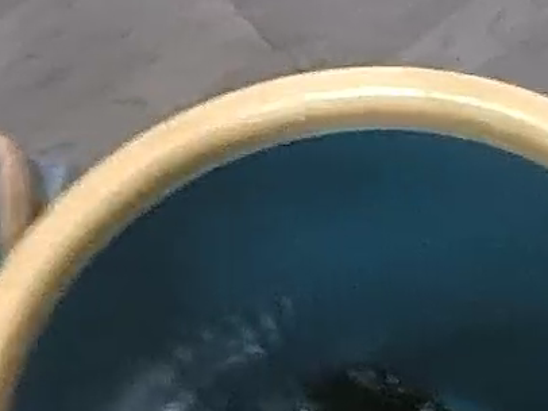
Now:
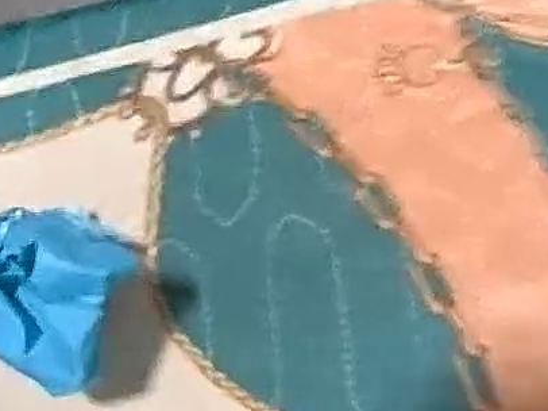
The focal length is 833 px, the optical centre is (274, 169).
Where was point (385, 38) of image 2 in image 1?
out of view
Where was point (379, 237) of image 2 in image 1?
out of view
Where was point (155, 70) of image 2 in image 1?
out of view
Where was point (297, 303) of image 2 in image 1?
out of view
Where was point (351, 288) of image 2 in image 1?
out of view
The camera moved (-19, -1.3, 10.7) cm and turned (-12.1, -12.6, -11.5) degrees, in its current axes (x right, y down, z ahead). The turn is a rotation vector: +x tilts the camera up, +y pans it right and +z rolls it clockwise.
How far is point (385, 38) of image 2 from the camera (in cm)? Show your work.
Same point in image 1: out of view, so can't triangulate
Estimated depth ≈ 24.8 cm
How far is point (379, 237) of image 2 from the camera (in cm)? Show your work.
Same point in image 1: out of view, so can't triangulate
Estimated depth ≈ 22.6 cm
